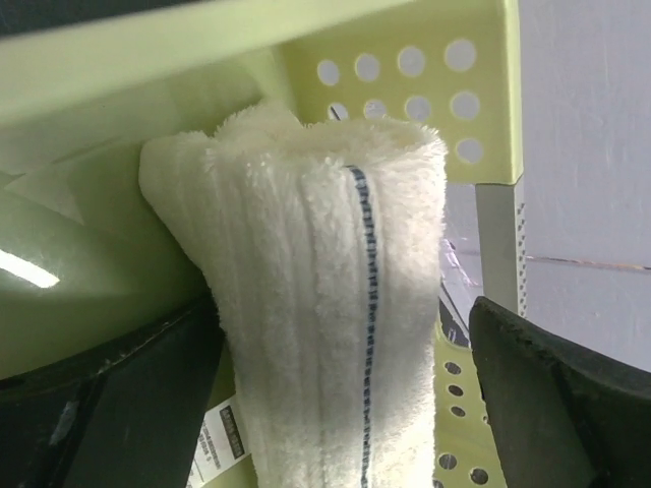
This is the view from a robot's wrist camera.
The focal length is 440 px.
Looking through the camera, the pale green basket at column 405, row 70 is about 0.127 metres away.
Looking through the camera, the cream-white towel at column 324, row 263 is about 0.097 metres away.
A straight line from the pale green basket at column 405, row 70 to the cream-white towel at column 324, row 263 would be 0.067 metres long.
